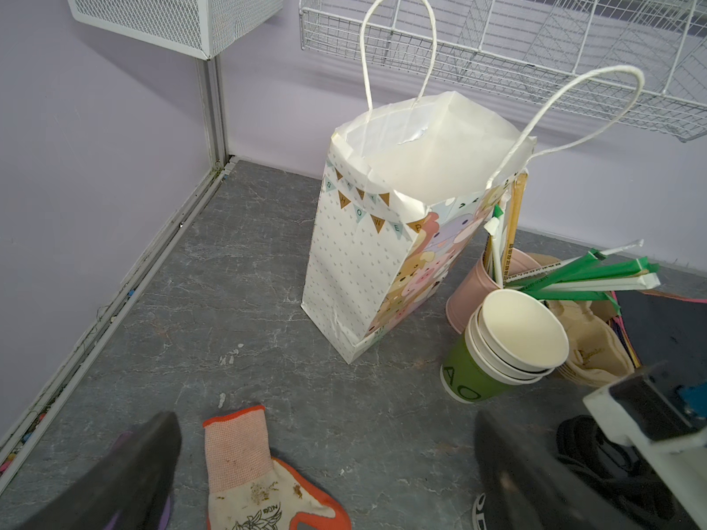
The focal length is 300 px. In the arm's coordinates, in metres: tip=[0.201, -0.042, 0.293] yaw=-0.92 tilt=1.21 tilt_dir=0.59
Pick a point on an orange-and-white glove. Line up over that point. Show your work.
Orange-and-white glove: at (260, 494)
Going straight down, the gripper lands at: (275, 509)
Offset right in the image ≈ -0.017 m
Offset up in the image ≈ 0.012 m
Image right, in the arm's axes = (cos(yaw), sin(yaw)) = (cos(-0.92), sin(-0.92)) = (0.606, -0.796)
Image up, in the arm's axes = (-sin(yaw), cos(yaw)) = (0.796, 0.606)
Move = offset right × image right + offset up × image up = -0.017 × (0.606, -0.796) + 0.012 × (0.796, 0.606) = (-0.001, 0.021) m
New position = tip + move = (0.201, -0.042) + (-0.001, 0.021) = (0.200, -0.021) m
Distance to move = √((-0.001)² + 0.021²) = 0.021 m
Lined up already (within 0.02 m)? 0.021 ≥ 0.02, so no
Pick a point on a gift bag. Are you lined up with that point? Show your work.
Gift bag: at (425, 160)
Going straight down, the gripper lands at: (275, 509)
Offset right in the image ≈ 0.170 m
Offset up in the image ≈ 0.359 m
Image right, in the arm's axes = (cos(yaw), sin(yaw)) = (cos(-0.92), sin(-0.92)) = (0.606, -0.796)
Image up, in the arm's axes = (-sin(yaw), cos(yaw)) = (0.796, 0.606)
Move = offset right × image right + offset up × image up = 0.170 × (0.606, -0.796) + 0.359 × (0.796, 0.606) = (0.389, 0.082) m
New position = tip + move = (0.201, -0.042) + (0.389, 0.082) = (0.590, 0.040) m
Distance to move = √(0.389² + 0.082²) = 0.398 m
Lined up (within 0.02 m)? 0.398 ≥ 0.02, so no
